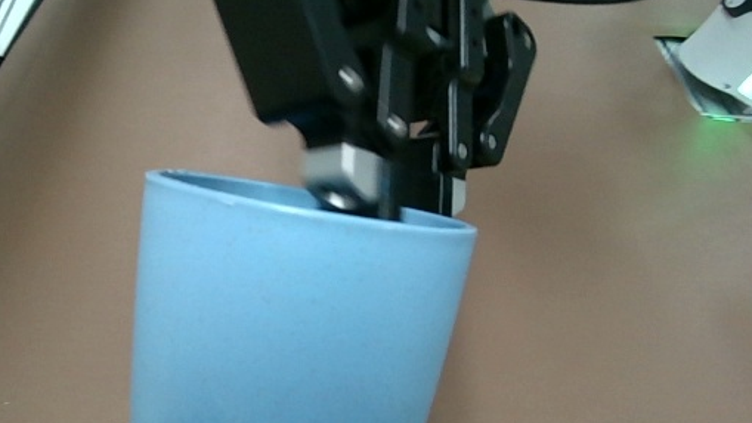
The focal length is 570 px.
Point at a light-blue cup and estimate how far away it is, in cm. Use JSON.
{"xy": [294, 321], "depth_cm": 15.0}
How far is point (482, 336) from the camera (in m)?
0.520
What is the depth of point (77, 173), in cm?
58.6
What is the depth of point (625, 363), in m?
0.516
